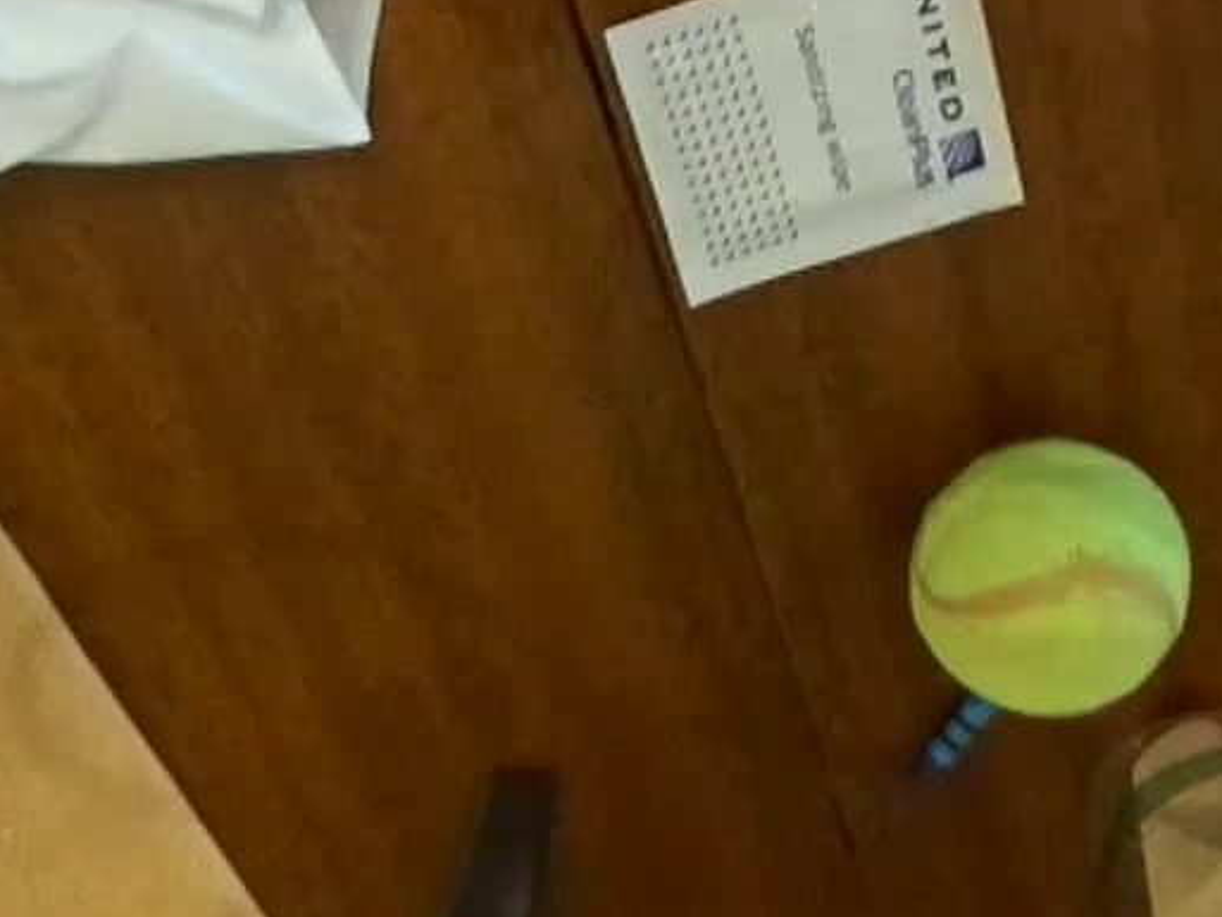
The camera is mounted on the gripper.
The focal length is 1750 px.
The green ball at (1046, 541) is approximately 6 cm in width.
